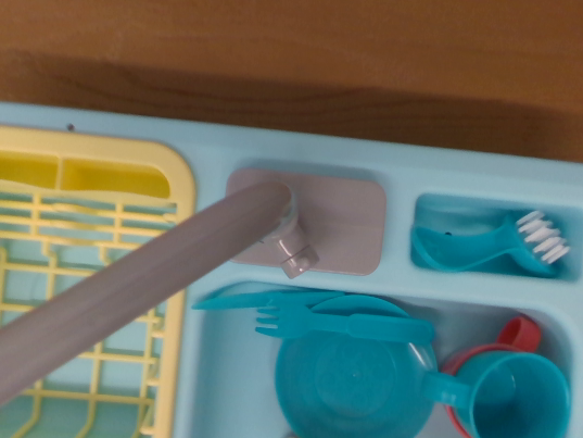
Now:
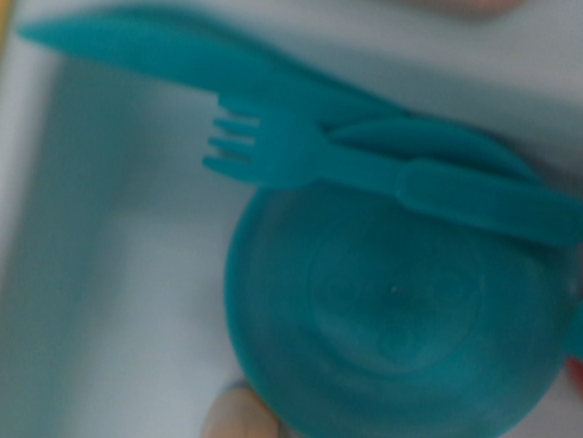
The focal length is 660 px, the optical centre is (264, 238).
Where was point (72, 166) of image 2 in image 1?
[206, 349]
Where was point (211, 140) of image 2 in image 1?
[257, 320]
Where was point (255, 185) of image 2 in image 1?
[282, 338]
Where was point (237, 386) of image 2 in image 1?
[289, 435]
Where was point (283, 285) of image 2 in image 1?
[302, 382]
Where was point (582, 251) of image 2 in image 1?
[437, 342]
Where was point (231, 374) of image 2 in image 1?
[285, 430]
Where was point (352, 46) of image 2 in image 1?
[316, 287]
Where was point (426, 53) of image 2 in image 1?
[344, 287]
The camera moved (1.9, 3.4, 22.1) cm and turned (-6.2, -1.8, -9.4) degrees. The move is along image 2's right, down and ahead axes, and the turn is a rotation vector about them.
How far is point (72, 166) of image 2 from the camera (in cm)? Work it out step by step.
In image 1: (206, 349)
Lens distortion: small
Without the rotation = (206, 349) rotated by (6.2, 1.8, 9.4) degrees = (216, 268)
Disparity in x = 216 - 72 = 144 px
Pixels from centre = 216 - 264 = -48 px
Depth = (focal length · move right - pixels from centre · move ahead) / disparity = (660 · 1.9 - (-48) · 22.1) / 144 = (1254 - (-1060.8)) / 144 = 2314.8 / 144 = 16.1 cm
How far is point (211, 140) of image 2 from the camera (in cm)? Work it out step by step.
In image 1: (257, 320)
Lens distortion: small
Without the rotation = (257, 320) rotated by (6.2, 1.8, 9.4) degrees = (270, 248)
Disparity in y = 248 - 140 = 108 px
Pixels from centre = 248 - 238 = 10 px
Depth = (focal length · move down - pixels from centre · move ahead) / disparity = (660 · 3.4 - 10 · 22.1) / 108 = (2244 - 221) / 108 = 2023 / 108 = 18.7 cm
